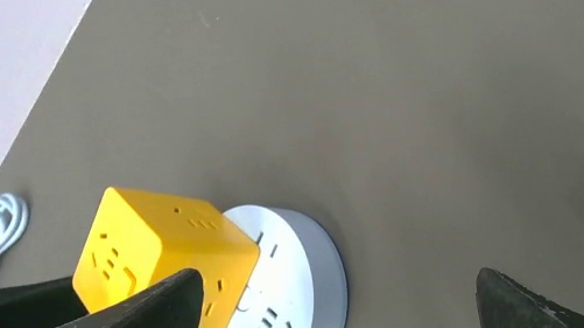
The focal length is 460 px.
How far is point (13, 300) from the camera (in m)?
0.250
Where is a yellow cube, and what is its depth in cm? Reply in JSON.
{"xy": [147, 236], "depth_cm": 20.0}
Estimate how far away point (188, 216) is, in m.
0.227
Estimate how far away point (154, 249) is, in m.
0.197
